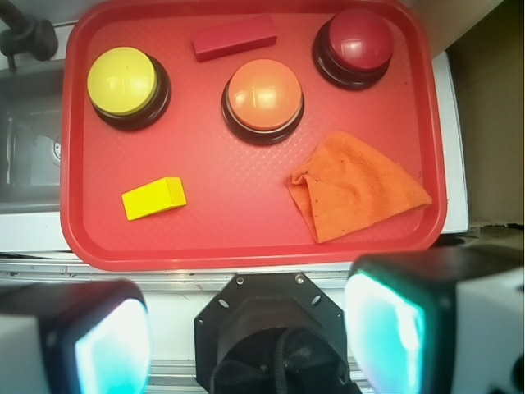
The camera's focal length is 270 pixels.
Input: Find the true width of the block. Roughly is fine.
Output: 3 centimetres
Input: How long is the block from one end to the other? Roughly is fine.
Output: 6 centimetres
